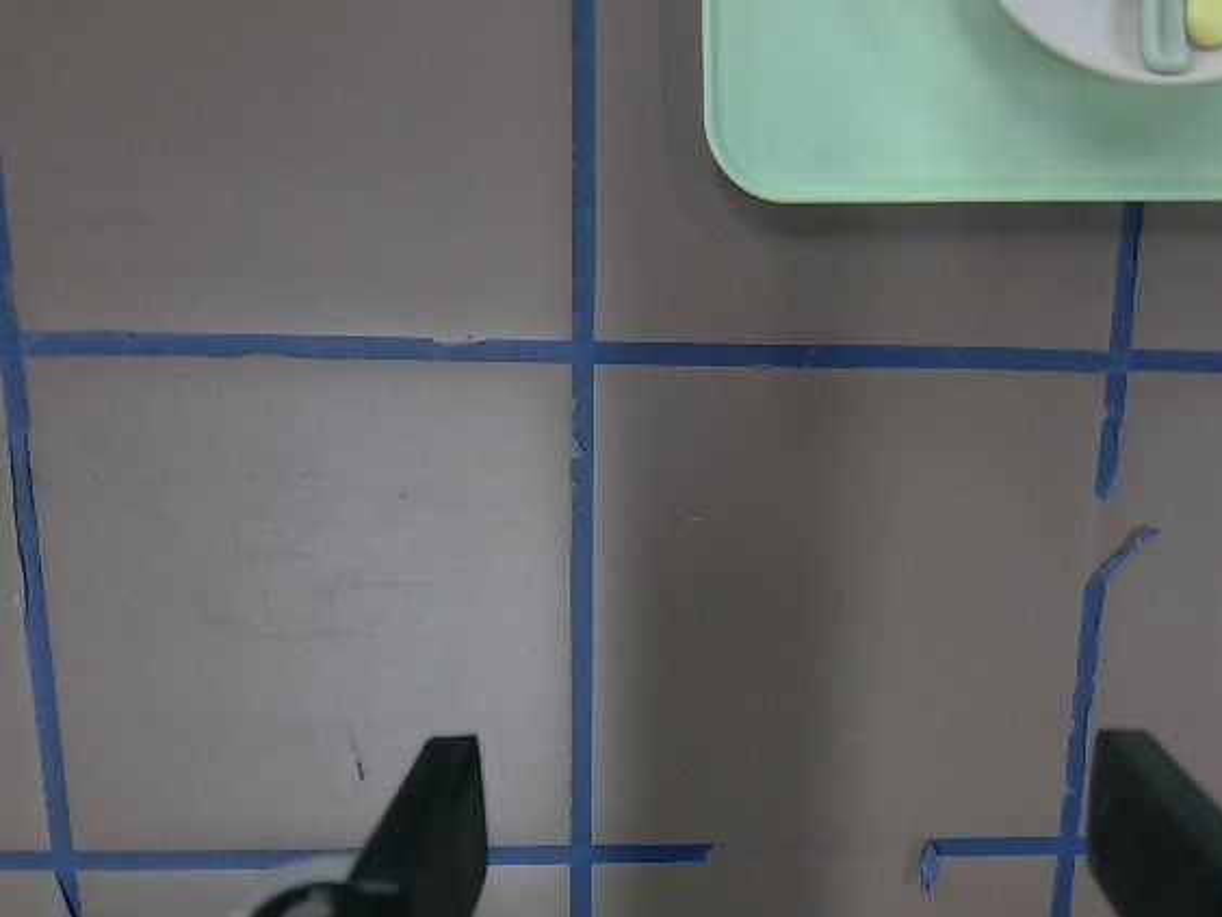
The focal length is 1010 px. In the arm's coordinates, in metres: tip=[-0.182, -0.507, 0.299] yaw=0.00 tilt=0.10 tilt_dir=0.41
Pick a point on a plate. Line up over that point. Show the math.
Plate: at (1095, 33)
Going straight down, the gripper lands at: (693, 493)
Gap right in the image ≈ 0.169 m
Gap up in the image ≈ 0.188 m
Image right, in the arm's axes = (cos(yaw), sin(yaw)) = (cos(0.00), sin(0.00)) = (1.000, 0.000)
Image up, in the arm's axes = (-sin(yaw), cos(yaw)) = (0.000, 1.000)
Move = gap right * image right + gap up * image up = 0.169 * (1.000, 0.000) + 0.188 * (0.000, 1.000) = (0.169, 0.188) m
Target = tip + move = (-0.182, -0.507) + (0.169, 0.188) = (-0.013, -0.319) m
Length of the move = sqrt(0.169^2 + 0.188^2) = 0.253 m
Already lined up (within 0.02 m)? 0.253 >= 0.02, so no
